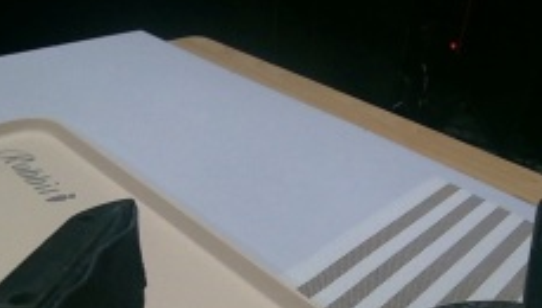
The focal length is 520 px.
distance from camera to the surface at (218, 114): 53 cm
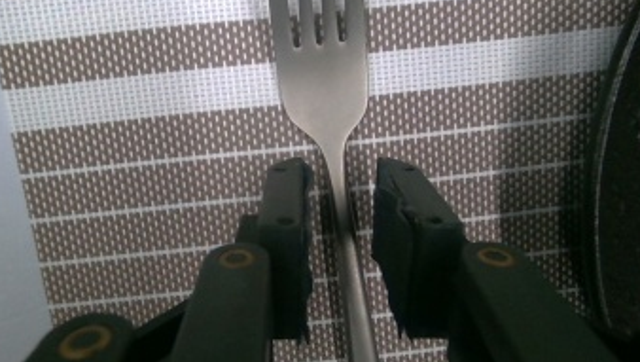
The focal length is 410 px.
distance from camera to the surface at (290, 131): 11 cm
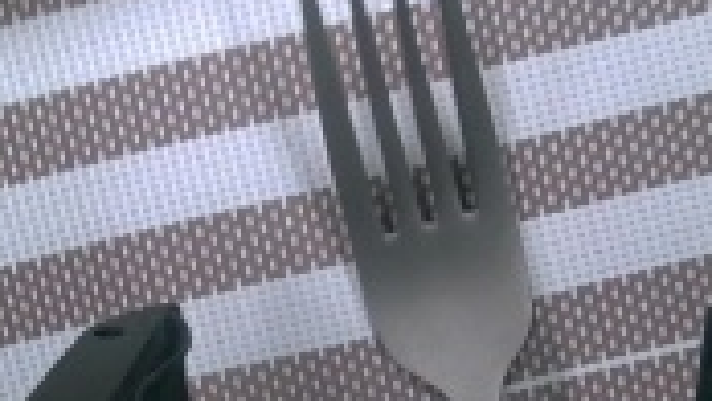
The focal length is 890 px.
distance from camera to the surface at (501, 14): 13 cm
